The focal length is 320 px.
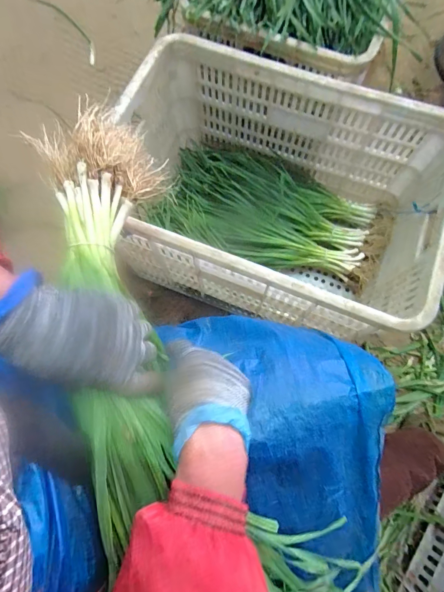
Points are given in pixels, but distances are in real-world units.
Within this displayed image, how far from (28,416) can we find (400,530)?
2.418 ft

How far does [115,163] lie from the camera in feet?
1.11

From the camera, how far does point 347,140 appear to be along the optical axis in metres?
0.70

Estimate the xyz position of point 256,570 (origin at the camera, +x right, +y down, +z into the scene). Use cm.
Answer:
(2.1, 16.7, 19.4)

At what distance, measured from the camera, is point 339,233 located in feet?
2.63

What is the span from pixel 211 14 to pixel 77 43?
705mm

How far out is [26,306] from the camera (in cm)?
23.4

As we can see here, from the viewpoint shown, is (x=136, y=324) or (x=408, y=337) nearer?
(x=136, y=324)

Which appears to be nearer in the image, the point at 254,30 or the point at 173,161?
the point at 254,30

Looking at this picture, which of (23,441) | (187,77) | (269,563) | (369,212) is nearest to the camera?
(23,441)

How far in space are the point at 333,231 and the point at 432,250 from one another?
30.1cm

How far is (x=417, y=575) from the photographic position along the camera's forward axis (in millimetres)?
584

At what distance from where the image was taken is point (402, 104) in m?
0.58

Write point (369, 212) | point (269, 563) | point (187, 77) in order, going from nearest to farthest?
point (269, 563) < point (187, 77) < point (369, 212)

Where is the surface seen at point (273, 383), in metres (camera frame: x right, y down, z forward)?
(0.057, 0.098, 0.356)

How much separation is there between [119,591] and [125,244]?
1.803 feet

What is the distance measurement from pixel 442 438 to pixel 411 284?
1.088 ft

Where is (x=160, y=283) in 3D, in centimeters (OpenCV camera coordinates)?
(-16.0, -3.2, 82.6)

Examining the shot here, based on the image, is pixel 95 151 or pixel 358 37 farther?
pixel 358 37

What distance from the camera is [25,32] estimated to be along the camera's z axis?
3.723 feet

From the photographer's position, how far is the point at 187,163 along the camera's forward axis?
2.918 feet

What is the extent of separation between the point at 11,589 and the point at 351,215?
0.88 m

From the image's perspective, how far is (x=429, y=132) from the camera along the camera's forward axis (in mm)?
609
